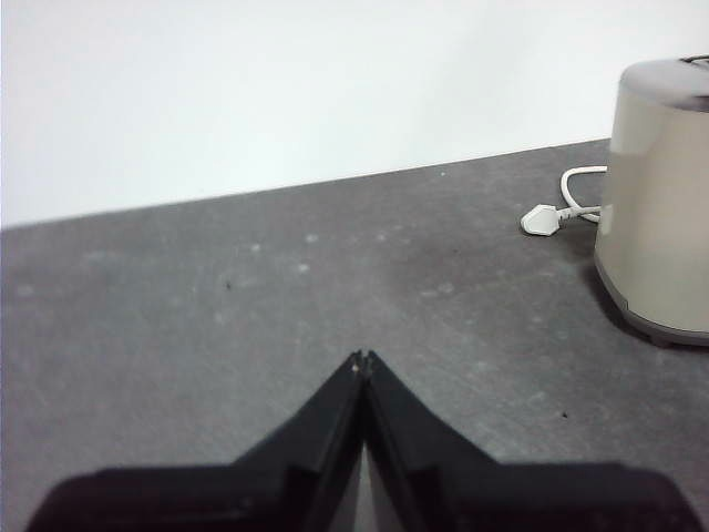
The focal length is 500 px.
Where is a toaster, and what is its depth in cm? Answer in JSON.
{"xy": [650, 254], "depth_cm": 34.0}
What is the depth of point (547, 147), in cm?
79.5
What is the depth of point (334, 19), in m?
0.64
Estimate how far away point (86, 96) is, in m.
0.61
